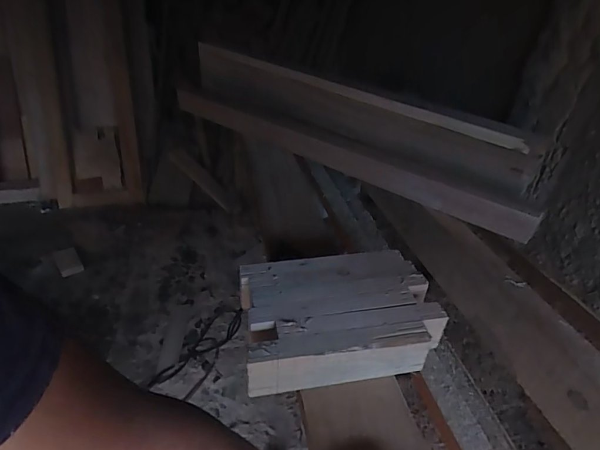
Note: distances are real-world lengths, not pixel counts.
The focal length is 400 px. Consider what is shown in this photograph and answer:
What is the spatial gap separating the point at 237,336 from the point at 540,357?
3.241 ft

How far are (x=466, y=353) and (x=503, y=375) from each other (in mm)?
106

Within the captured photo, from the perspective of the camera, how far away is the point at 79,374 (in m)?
0.224

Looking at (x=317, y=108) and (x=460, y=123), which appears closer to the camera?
(x=460, y=123)

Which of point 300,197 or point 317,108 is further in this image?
point 300,197

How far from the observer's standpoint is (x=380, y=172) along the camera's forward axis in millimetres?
983

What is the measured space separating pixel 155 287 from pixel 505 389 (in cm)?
124.3

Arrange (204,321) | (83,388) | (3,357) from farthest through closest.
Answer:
1. (204,321)
2. (83,388)
3. (3,357)

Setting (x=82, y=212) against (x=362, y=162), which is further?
(x=82, y=212)

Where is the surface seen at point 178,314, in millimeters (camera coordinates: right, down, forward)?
(-452, 332, 1475)

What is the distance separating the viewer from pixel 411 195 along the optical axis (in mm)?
959

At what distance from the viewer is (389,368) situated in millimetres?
552

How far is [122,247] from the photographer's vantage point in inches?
68.53

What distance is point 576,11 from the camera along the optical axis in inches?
34.18

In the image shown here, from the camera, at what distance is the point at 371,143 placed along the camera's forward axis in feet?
3.388

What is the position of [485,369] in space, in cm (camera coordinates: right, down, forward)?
(52.5, 40.9, 112.0)

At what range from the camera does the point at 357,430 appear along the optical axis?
0.492 meters

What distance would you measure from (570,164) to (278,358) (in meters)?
0.846

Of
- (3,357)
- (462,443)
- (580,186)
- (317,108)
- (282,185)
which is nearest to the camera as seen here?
(3,357)

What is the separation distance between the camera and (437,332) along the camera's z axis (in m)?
0.577

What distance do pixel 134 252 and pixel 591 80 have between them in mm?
1664

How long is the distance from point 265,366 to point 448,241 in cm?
58.9

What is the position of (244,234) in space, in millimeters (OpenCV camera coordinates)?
(-239, 41, 1710)
